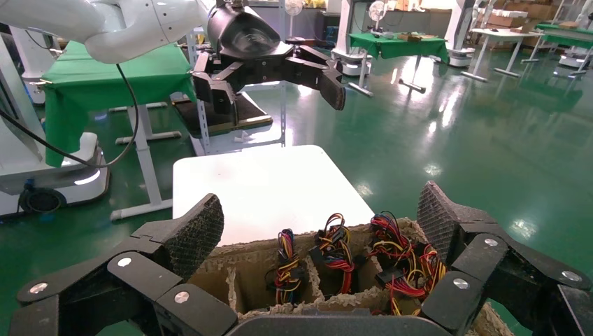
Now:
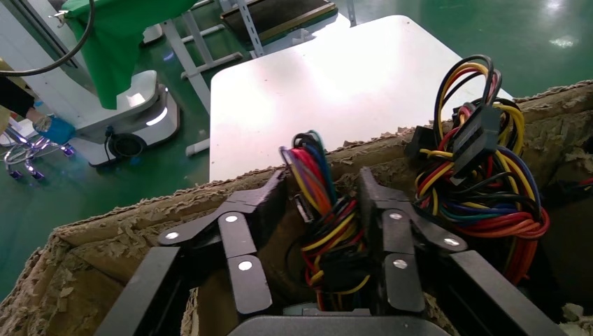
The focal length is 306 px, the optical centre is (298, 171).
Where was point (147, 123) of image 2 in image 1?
[76, 182]
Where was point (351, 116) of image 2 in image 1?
[280, 212]
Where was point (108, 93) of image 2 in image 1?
[57, 152]
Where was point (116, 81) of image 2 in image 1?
[68, 143]
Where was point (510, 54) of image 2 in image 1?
[391, 177]
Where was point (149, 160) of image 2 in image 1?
[64, 218]
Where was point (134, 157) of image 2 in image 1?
[47, 213]
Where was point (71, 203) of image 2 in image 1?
out of view
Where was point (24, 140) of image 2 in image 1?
out of view
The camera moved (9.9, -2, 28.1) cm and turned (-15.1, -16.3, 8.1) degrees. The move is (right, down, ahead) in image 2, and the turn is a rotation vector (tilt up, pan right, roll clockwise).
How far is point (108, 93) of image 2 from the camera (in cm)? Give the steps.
Match in image 1: (57, 152)
Lens distortion: small
With the camera's turn undone = (57, 152) rotated by (15.1, 16.3, -8.1) degrees = (164, 102)
Shift in x = 164 − 108 = 56 px
Pixels from centre = 164 − 298 = -134 px
Depth = (focal length × move right − pixels from centre × move ahead) ÷ shift = (306 × 9.9 − (-134) × 28.1) ÷ 56 = (3029.4 − (-3765.4)) ÷ 56 = 6794.8 ÷ 56 = 121.3 cm
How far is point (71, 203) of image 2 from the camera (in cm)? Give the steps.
Match in image 1: out of view, so can't triangulate
Estimated depth ≈ 178.7 cm
